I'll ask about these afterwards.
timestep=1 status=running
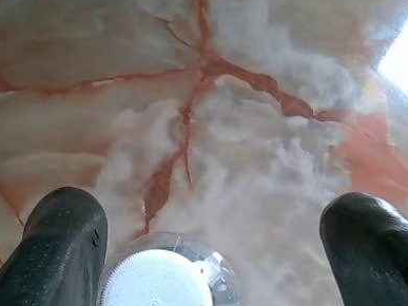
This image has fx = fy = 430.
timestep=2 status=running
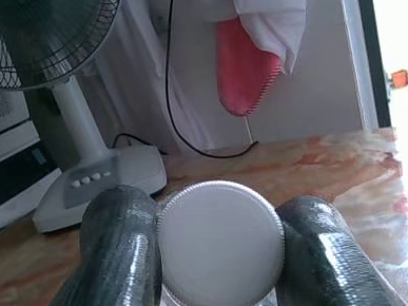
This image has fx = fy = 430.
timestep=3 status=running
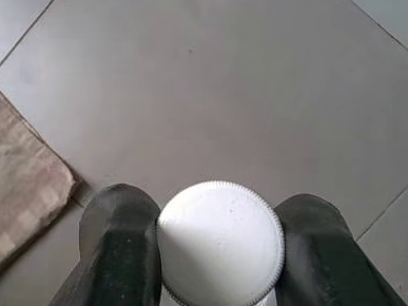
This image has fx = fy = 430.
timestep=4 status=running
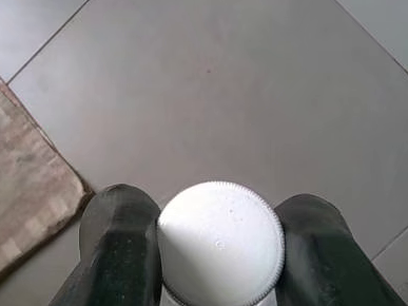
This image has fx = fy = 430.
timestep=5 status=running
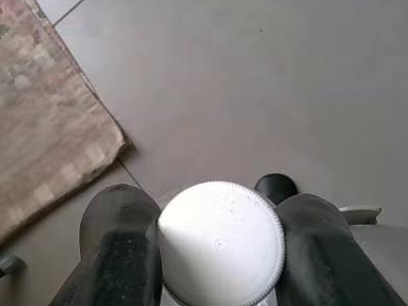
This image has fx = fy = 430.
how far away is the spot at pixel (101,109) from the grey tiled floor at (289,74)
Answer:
Around 28.7cm
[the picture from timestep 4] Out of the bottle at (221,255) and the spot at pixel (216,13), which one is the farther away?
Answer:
The spot at pixel (216,13)
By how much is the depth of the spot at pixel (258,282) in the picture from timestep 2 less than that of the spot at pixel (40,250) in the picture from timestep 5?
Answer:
57.4cm
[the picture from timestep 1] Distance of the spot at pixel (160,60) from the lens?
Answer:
Around 29.1cm
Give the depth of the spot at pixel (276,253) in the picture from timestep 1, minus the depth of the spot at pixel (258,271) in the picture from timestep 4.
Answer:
16.1cm
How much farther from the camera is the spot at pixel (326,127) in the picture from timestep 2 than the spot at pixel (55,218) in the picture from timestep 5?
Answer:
12.7cm
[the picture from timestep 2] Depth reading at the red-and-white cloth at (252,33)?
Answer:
Around 71.0cm
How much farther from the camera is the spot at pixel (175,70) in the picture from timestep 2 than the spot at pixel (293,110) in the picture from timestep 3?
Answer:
18.7cm
